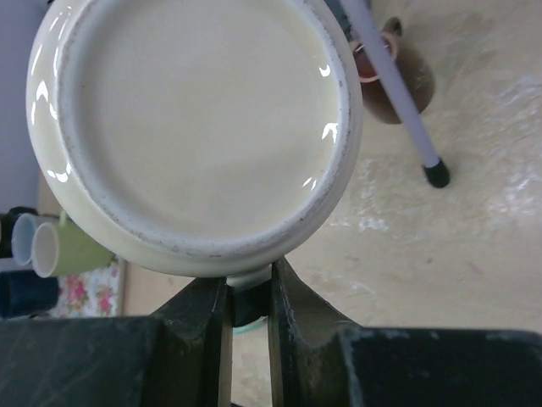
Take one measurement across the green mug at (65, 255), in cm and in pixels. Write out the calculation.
True size ≈ 9.8 cm
Edge pixels: (36, 231), (84, 271)
Size in the image = √((84 − 36)² + (271 − 231)²) = 62 px
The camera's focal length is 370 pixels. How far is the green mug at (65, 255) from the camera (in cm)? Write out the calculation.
Depth = focal length × true size ÷ size in the image = 370 × 9.8 ÷ 62 = 58.5 cm
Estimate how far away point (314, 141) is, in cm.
9.9
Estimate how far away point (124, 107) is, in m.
0.091
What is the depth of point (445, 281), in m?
0.328
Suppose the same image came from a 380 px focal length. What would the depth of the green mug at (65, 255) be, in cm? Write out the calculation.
Depth = focal length × true size ÷ size in the image = 380 × 9.8 ÷ 62 = 60.1 cm
